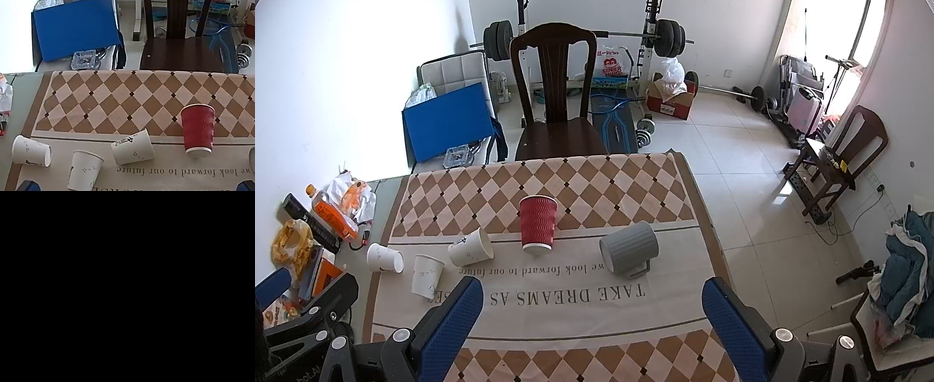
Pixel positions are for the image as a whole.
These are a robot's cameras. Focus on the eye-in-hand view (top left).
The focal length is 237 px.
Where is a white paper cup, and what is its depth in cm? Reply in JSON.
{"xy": [133, 146], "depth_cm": 53.0}
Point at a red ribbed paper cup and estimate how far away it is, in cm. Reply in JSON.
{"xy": [197, 129], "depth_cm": 54.1}
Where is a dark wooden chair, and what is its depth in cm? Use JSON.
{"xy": [179, 14], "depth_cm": 128.4}
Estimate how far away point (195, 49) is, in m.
1.36
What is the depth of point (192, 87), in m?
0.71
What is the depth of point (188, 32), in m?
1.82
